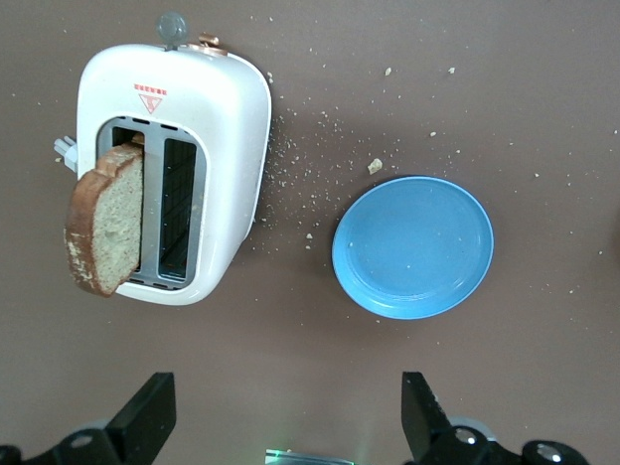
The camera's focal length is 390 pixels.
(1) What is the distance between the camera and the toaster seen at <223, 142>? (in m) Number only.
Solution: 0.30
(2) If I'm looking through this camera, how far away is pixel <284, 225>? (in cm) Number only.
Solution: 50
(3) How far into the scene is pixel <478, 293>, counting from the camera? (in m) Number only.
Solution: 0.52
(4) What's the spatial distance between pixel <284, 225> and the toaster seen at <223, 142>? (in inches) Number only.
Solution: 8
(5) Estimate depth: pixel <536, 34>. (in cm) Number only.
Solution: 39
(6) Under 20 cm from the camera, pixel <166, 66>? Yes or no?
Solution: No.
